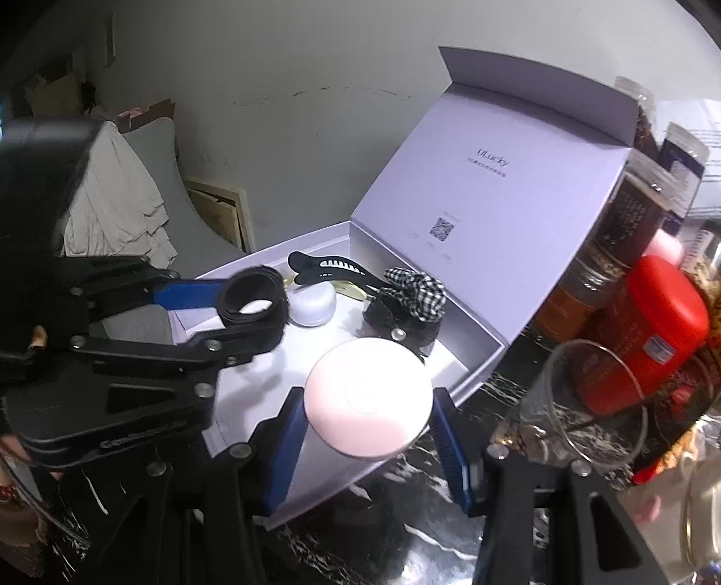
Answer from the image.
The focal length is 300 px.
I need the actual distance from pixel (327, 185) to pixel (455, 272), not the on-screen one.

42.5cm

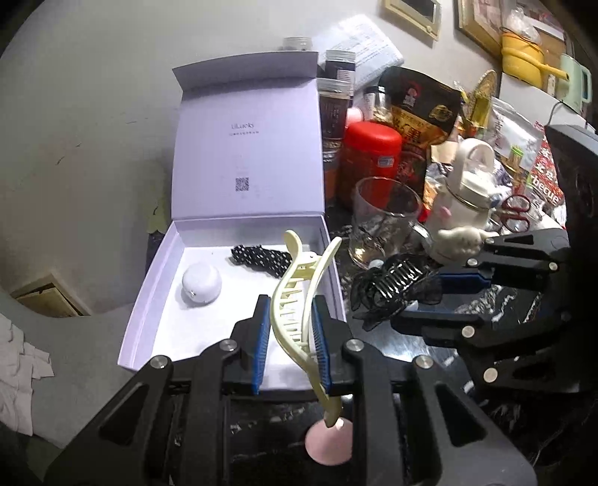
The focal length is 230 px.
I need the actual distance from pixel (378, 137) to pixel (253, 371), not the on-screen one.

35.6cm

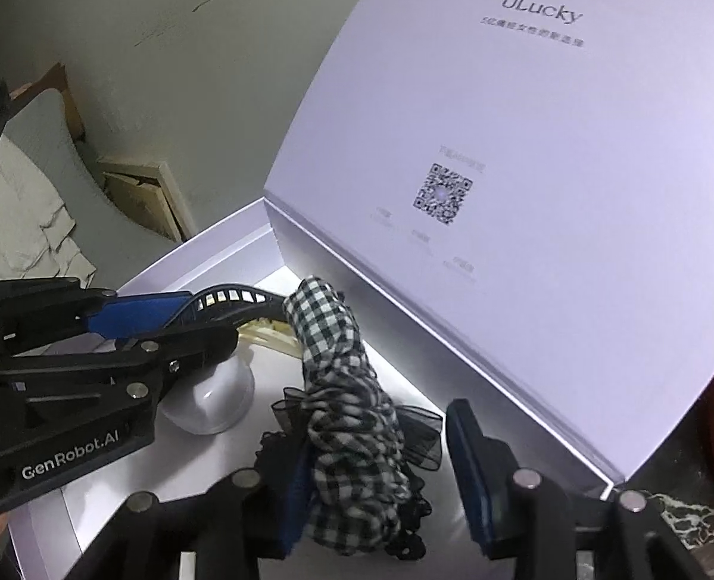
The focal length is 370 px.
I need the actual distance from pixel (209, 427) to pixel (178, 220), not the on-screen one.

71.3cm

